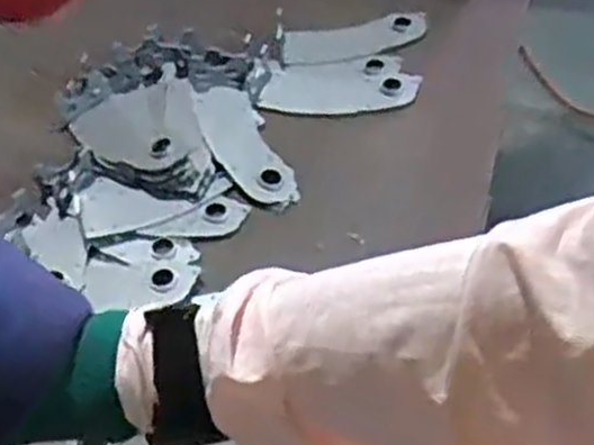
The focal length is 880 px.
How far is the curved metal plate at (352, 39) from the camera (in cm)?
102.1
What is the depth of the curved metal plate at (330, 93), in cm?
97.1
